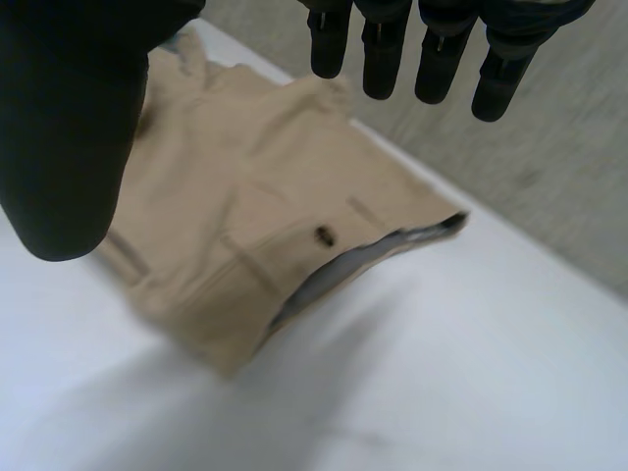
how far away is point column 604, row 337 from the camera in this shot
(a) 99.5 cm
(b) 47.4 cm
b
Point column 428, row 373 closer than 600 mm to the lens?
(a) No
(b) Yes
b
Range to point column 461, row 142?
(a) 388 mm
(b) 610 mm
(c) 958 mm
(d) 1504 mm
b
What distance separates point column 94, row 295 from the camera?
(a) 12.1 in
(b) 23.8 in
a
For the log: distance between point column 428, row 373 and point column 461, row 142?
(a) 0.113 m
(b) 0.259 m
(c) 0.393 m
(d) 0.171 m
c
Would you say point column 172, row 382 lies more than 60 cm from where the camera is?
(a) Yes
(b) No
b
